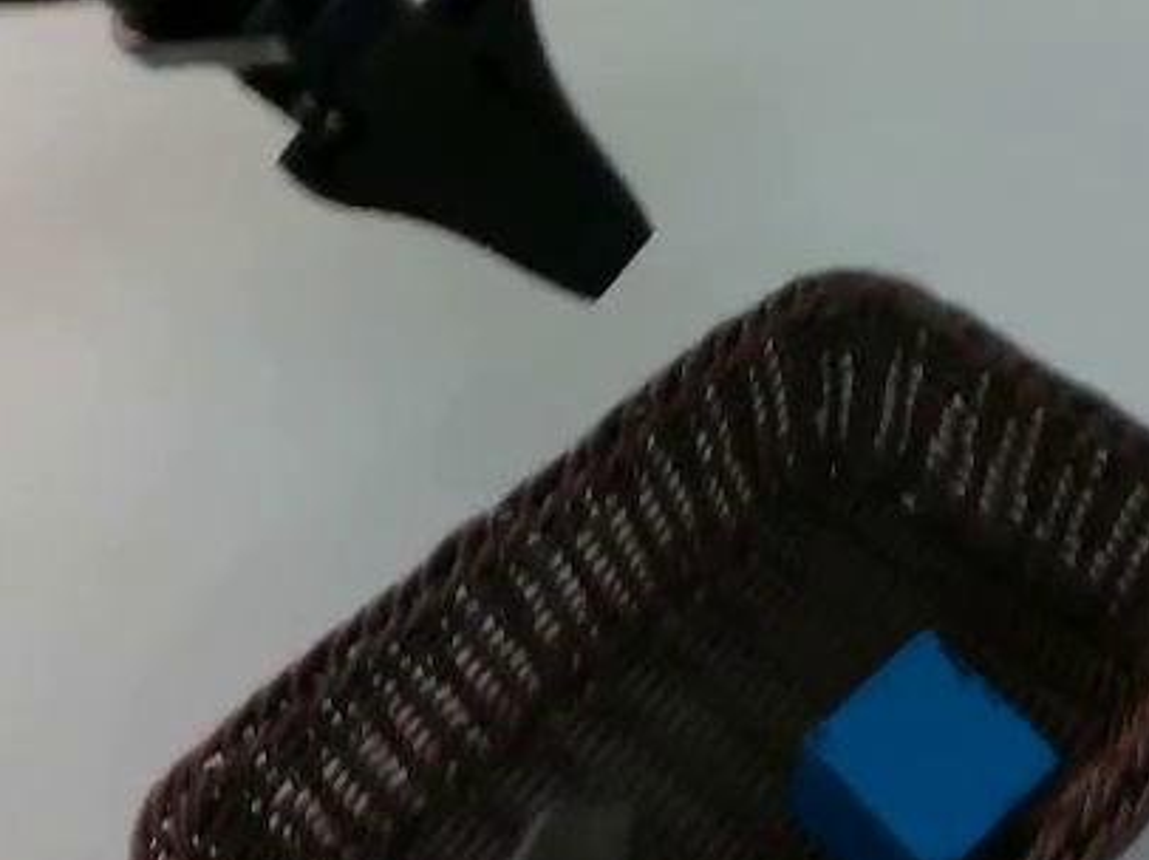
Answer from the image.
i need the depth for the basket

Maybe 48.0 cm.

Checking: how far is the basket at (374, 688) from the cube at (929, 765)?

Looks like 15.4 cm.

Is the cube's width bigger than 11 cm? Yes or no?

no

